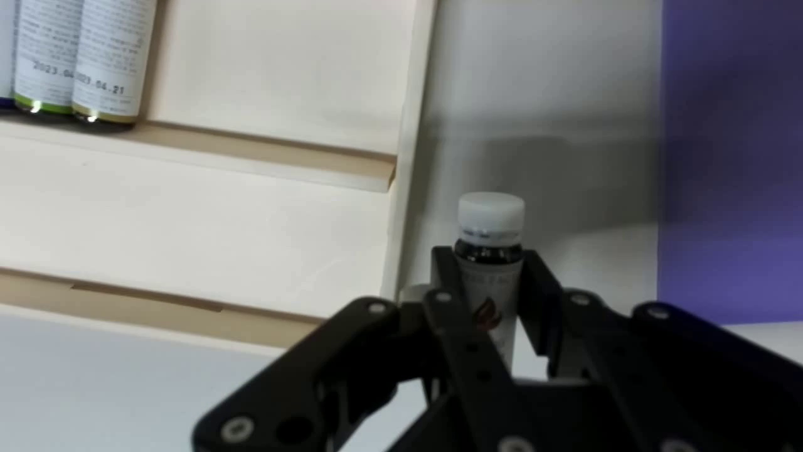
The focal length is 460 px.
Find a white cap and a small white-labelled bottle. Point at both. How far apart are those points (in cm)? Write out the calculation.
White cap: at (489, 211), depth ≈ 15.6 cm
Small white-labelled bottle: at (489, 253), depth ≈ 15.8 cm
Difference across the image ≈ 1.4 cm
Depth difference = 15.8 − 15.6 = 0.2 cm
Total distance = √(difference across the image² + depth difference²) = √(1.4² + 0.2²) = 1.4 cm
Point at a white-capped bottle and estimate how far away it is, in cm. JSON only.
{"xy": [118, 19], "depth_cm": 18.0}
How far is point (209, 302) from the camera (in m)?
0.235
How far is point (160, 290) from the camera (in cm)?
23.5
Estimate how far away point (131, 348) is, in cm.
24.8
